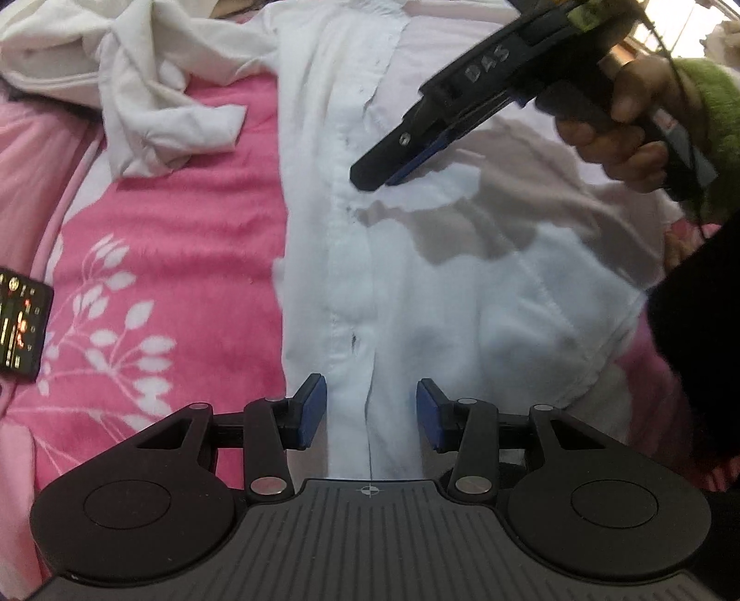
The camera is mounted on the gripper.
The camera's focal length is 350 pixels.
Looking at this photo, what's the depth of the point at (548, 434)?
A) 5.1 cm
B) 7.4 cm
B
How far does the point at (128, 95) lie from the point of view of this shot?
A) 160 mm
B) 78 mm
A
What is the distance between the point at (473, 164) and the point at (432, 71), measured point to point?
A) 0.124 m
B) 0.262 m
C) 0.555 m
A
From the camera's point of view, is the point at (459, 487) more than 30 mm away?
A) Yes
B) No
A
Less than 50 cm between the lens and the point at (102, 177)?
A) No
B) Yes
B
